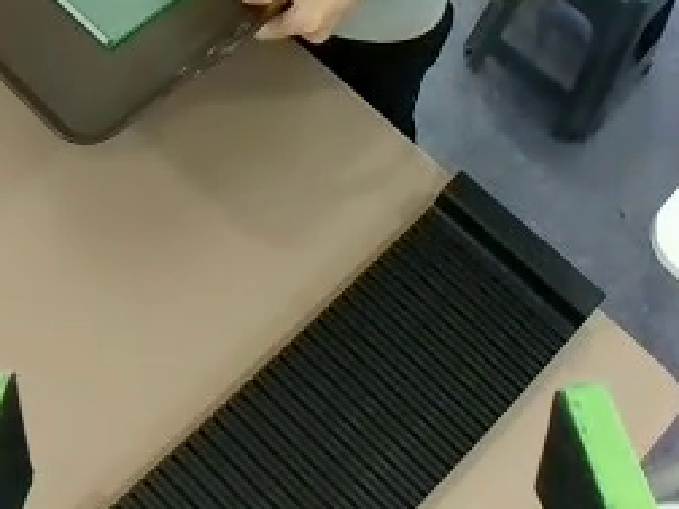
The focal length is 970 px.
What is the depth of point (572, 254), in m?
1.87
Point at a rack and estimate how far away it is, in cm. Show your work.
Position in the image: (338, 424)
Edge pixels: (275, 356), (414, 507)
Size in the image = sqrt((414 - 275)**2 + (507 - 356)**2) = 205 px
True size ~ 17.6 cm
Depth = focal length * true size / size in the image = 970 * 17.6 / 205 = 83.3 cm
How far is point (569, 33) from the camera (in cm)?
182.7
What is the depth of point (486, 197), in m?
0.89
